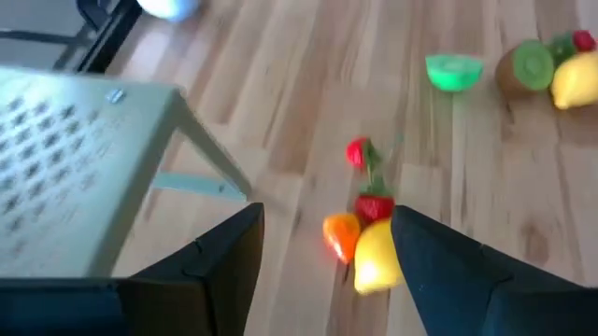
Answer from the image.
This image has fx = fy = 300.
Q: From the wrist camera's view, which side of the yellow lemon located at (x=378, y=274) faces away from the gripper: right or left? Format: JSON
A: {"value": "right"}
Q: In the camera view, is neither 'the gripper is left of the yellow lemon' nor 'the yellow lemon is right of the gripper' false? Format: JSON
A: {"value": "yes"}
Q: Treated as a south-up map, would the yellow lemon lie to the north of the red strawberry located at (x=372, y=208)? Format: JSON
A: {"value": "yes"}
